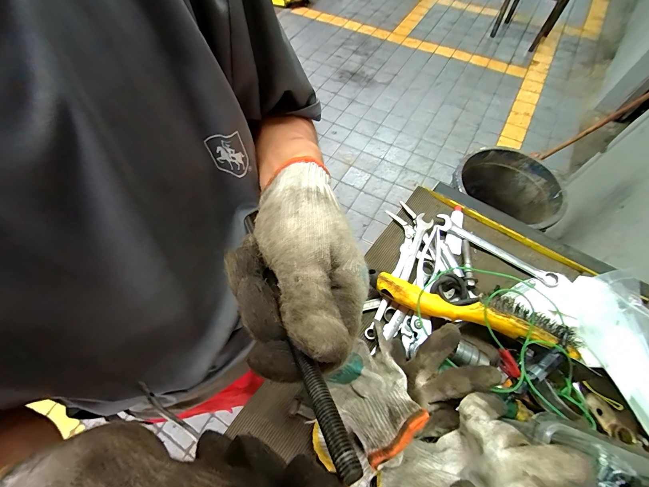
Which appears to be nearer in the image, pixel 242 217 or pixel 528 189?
pixel 242 217

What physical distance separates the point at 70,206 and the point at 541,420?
0.38 meters

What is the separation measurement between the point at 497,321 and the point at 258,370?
32.1 cm

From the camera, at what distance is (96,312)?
0.22m

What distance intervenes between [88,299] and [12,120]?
0.13 meters

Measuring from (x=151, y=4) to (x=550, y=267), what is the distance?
539 mm

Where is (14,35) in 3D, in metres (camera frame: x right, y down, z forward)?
(-0.135, -0.091, 0.124)

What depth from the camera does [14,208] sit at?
0.15m

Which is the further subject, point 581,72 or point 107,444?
point 581,72

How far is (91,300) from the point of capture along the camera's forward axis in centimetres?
21.5

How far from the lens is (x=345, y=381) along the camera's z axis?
1.052 feet

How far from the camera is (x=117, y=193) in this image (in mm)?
185

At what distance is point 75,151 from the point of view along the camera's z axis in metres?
0.16

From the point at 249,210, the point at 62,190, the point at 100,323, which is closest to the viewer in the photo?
the point at 62,190

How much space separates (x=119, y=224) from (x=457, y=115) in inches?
94.53

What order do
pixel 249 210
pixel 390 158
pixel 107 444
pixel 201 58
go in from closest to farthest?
pixel 107 444, pixel 201 58, pixel 249 210, pixel 390 158

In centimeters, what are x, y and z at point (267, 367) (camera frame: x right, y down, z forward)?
(-2.9, 6.3, 14.4)

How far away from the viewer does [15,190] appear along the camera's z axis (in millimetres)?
147

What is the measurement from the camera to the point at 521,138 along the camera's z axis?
1892mm

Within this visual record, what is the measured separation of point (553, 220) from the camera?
3.660 feet

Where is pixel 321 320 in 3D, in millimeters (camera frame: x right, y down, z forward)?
(-2, 39, 144)

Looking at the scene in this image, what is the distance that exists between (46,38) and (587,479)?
16.59 inches
